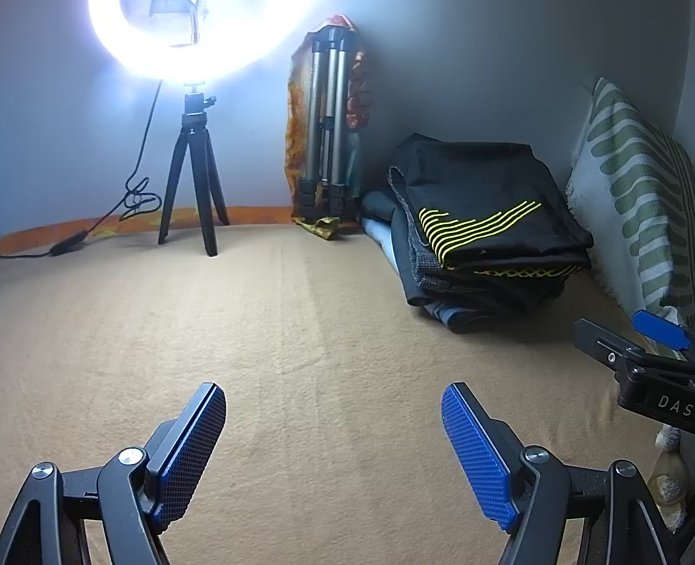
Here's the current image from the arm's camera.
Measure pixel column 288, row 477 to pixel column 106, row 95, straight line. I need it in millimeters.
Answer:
Around 566 millimeters.
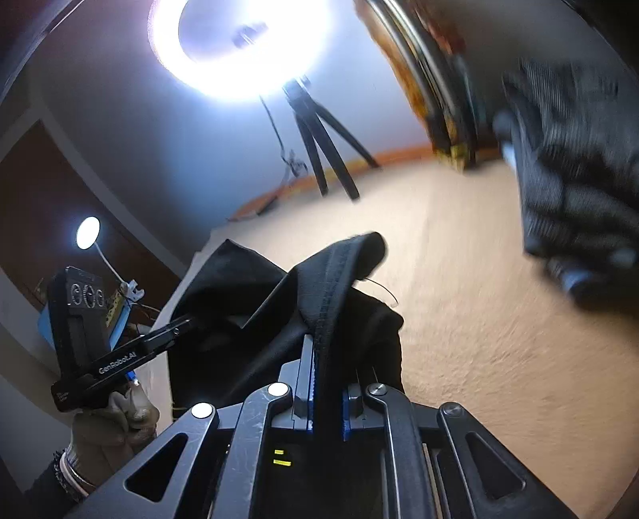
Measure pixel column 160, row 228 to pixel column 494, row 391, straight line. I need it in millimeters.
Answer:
Around 1707 millimeters.
